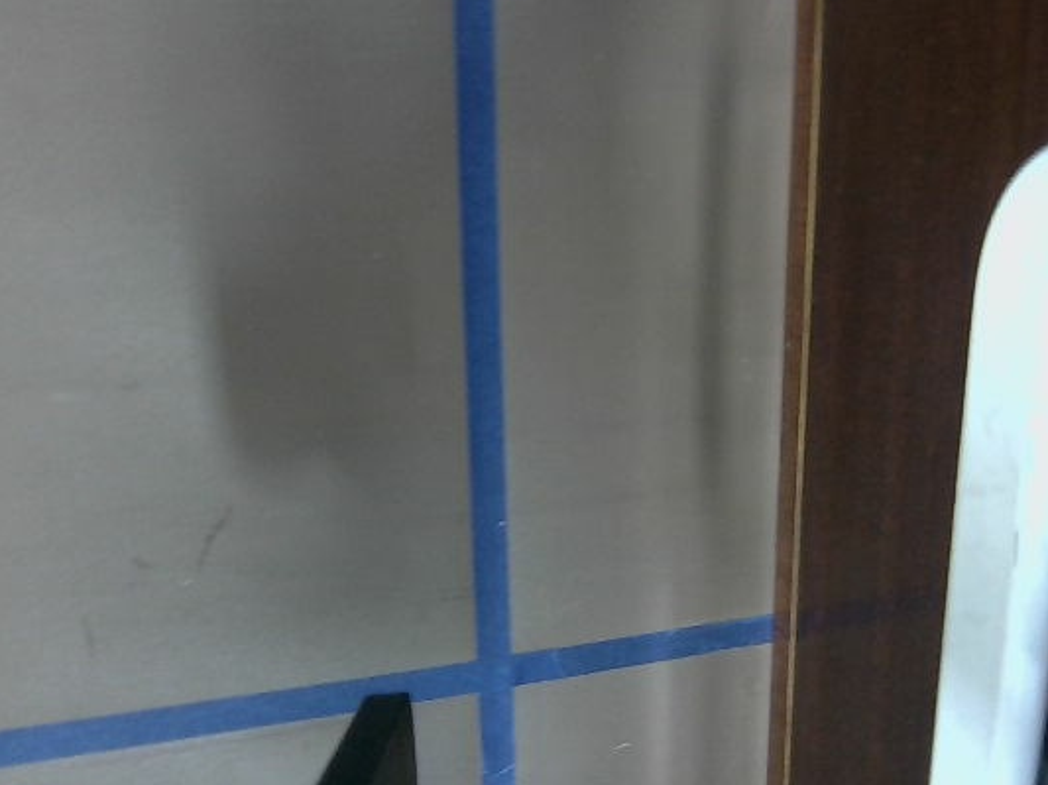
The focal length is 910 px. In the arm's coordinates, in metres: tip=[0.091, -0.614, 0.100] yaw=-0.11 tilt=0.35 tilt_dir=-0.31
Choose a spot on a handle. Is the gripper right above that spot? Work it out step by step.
Handle: at (1023, 498)
Where the gripper would land: (536, 523)
Error right in the image ≈ 0.032 m
Error up in the image ≈ 0.047 m
Image right, in the arm's axes = (cos(yaw), sin(yaw)) = (cos(-0.11), sin(-0.11)) = (0.994, -0.110)
Image up, in the arm's axes = (-sin(yaw), cos(yaw)) = (0.110, 0.994)
Move = error right × image right + error up × image up = 0.032 × (0.994, -0.110) + 0.047 × (0.110, 0.994) = (0.037, 0.043) m
New position = tip + move = (0.091, -0.614) + (0.037, 0.043) = (0.128, -0.571) m
Length of the move = √(0.037² + 0.043²) = 0.057 m
Lined up (within 0.02 m)? 0.057 ≥ 0.02, so no
